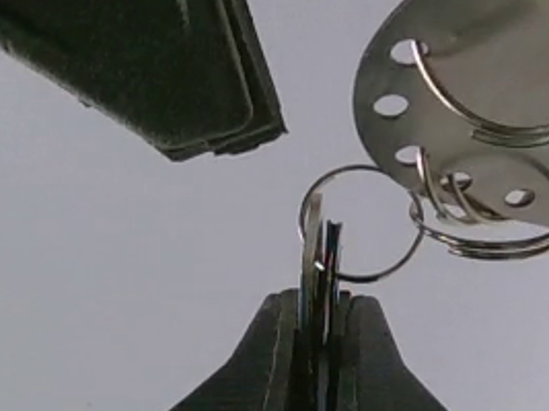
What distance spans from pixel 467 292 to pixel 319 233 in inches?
22.67

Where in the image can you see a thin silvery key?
[311, 268]

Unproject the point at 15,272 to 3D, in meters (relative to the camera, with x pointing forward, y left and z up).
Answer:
(0.669, 0.205, -0.054)

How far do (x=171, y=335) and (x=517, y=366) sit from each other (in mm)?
288

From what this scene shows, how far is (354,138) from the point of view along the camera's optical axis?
69.6 cm

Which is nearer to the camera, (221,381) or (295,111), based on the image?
(221,381)

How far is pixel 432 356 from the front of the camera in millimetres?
662

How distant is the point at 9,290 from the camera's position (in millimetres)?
666

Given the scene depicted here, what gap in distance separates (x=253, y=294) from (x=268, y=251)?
0.038 metres

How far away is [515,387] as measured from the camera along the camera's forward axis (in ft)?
2.167

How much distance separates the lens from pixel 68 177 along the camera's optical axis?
684mm

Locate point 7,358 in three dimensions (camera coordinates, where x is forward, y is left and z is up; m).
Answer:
(0.656, 0.208, -0.120)

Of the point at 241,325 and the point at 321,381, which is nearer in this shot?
the point at 321,381

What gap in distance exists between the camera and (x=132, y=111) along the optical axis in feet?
0.337

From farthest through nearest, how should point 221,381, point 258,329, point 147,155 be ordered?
point 147,155, point 258,329, point 221,381

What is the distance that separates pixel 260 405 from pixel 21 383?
605mm

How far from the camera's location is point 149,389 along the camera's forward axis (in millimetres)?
651

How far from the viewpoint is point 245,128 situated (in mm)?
108
